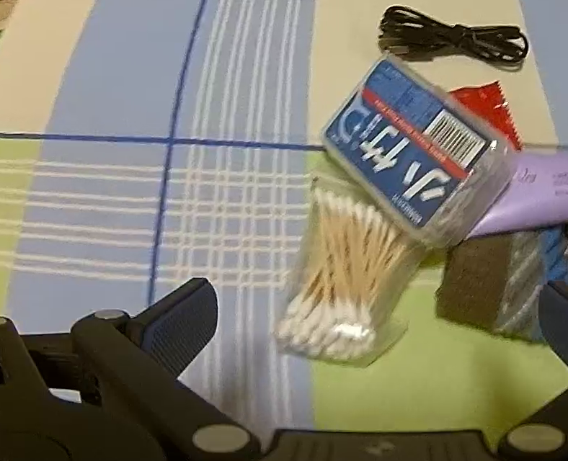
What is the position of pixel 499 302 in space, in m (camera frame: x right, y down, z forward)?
(0.092, 0.034, 0.221)

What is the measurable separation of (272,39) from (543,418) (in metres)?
0.280

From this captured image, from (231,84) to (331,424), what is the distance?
0.183 meters

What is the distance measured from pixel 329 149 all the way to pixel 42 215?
14.8 centimetres

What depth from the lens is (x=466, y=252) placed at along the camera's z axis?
230mm

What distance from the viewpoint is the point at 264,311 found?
238 mm

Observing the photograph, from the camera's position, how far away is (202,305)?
0.131 m

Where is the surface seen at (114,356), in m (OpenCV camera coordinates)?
(-0.029, 0.022, 0.087)

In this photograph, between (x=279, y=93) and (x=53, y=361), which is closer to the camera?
(x=53, y=361)

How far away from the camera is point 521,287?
0.724 ft

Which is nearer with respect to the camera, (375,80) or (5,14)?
(375,80)

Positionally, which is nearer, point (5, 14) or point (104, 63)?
point (104, 63)

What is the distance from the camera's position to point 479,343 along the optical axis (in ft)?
0.758

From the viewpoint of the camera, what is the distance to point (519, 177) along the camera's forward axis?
0.756ft

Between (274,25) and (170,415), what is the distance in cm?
27.9

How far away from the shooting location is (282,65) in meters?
0.294

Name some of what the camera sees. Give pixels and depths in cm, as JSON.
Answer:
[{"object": "checked tablecloth", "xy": [142, 71], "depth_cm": 29.1}, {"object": "blue label", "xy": [412, 151], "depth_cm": 22.0}]

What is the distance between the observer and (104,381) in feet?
0.273
